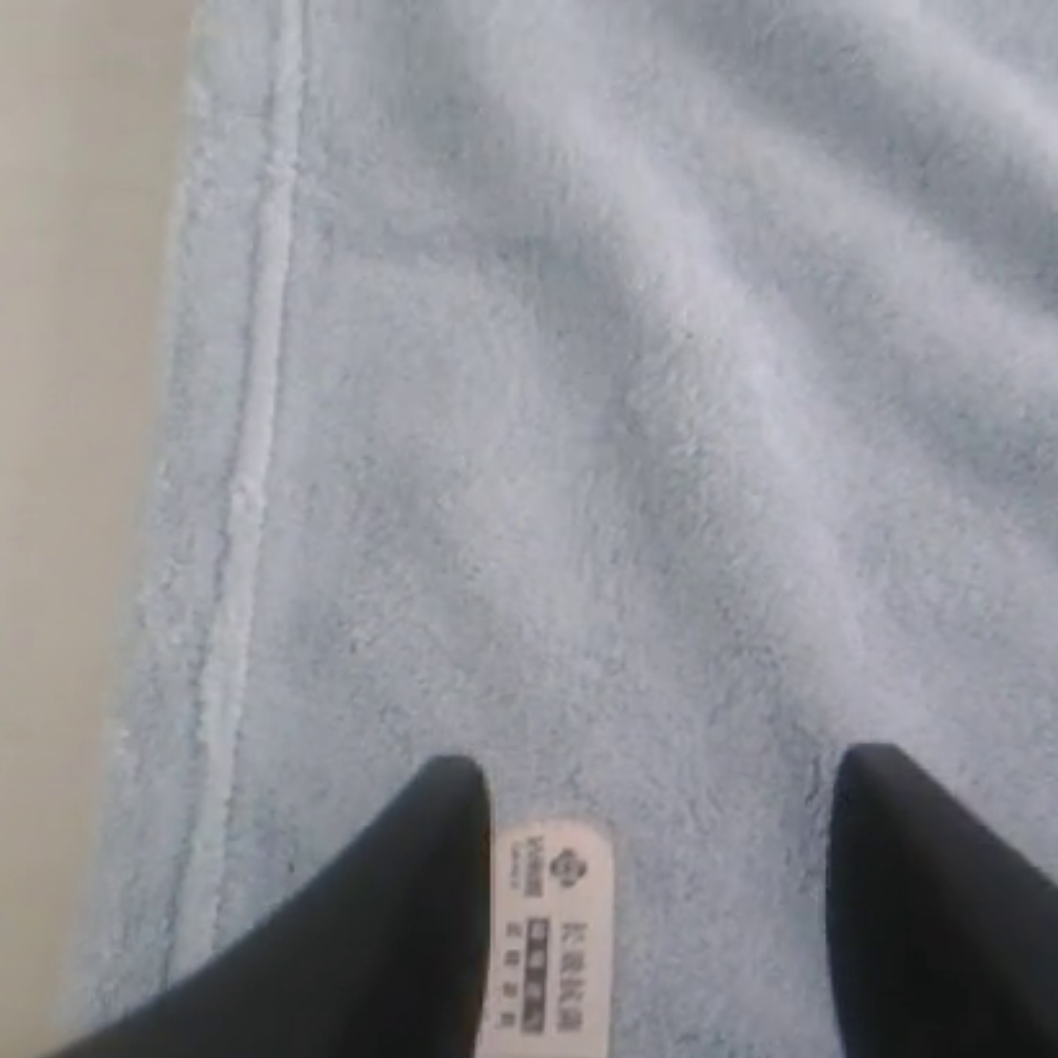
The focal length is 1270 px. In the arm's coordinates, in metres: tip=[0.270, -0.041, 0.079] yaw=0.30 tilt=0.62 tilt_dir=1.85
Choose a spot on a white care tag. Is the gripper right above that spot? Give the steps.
White care tag: at (543, 1046)
Going straight down, the gripper lands at: (658, 898)
Error right in the image ≈ -0.018 m
Error up in the image ≈ -0.023 m
Image right, in the arm's axes = (cos(yaw), sin(yaw)) = (cos(0.30), sin(0.30)) = (0.955, 0.296)
Image up, in the arm's axes = (-sin(yaw), cos(yaw)) = (-0.296, 0.955)
Move = error right × image right + error up × image up = -0.018 × (0.955, 0.296) + (-0.023) × (-0.296, 0.955) = (-0.010, -0.027) m
New position = tip + move = (0.270, -0.041) + (-0.010, -0.027) = (0.260, -0.068) m
Distance to move = √((-0.010)² + (-0.027)²) = 0.029 m
Lined up (within 0.02 m)? 0.029 ≥ 0.02, so no
